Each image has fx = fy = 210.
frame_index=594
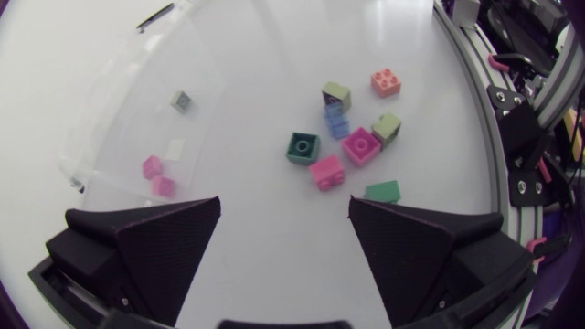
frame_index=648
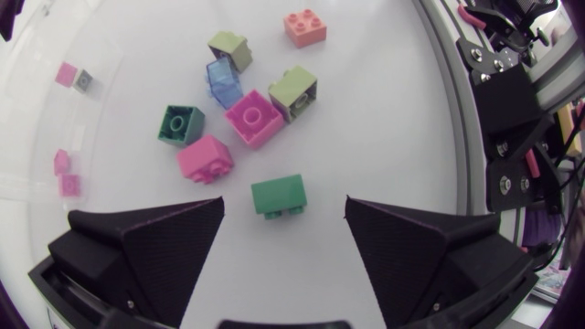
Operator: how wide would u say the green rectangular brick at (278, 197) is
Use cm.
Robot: 2.1 centimeters
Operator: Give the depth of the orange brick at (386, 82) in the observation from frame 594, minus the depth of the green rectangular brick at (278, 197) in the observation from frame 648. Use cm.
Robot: 11.8 centimeters
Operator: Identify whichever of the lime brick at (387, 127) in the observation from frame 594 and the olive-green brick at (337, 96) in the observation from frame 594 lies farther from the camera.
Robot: the olive-green brick
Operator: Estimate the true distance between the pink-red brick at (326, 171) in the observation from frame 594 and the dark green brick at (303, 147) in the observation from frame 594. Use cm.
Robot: 5.1 centimeters
